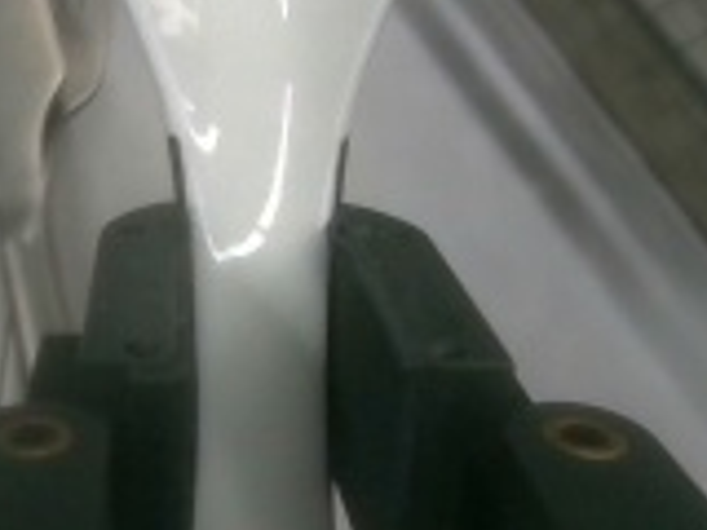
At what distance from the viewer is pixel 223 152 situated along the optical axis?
8.3cm

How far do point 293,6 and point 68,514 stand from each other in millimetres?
49

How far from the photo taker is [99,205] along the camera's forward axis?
0.655 feet

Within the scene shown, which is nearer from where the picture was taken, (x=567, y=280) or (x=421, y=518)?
(x=421, y=518)

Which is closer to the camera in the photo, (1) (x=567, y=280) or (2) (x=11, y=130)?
(2) (x=11, y=130)

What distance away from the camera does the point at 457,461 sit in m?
0.076

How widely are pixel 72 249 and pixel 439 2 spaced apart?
10.2 centimetres

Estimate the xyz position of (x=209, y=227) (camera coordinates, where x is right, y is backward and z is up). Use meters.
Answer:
(-0.013, -0.083, 0.003)

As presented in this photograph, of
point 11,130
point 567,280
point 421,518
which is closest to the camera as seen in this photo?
point 421,518

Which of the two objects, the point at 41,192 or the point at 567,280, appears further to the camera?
the point at 567,280

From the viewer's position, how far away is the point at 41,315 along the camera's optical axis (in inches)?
7.34

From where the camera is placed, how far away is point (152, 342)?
0.074 m

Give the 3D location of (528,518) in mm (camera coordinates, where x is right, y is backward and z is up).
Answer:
(11, -67, -16)

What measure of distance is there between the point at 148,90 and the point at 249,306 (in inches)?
5.31

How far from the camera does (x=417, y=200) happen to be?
212 mm

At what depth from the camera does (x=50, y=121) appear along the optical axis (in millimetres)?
191

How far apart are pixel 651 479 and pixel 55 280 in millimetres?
146

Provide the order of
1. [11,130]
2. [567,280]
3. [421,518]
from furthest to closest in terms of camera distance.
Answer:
[567,280] > [11,130] > [421,518]

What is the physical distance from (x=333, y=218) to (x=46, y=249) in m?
0.118

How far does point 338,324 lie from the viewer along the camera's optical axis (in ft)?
0.293

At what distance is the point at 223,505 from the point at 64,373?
0.073 feet

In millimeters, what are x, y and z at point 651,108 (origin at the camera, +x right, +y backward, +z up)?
(59, -208, 32)

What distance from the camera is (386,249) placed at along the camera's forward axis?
0.294 feet
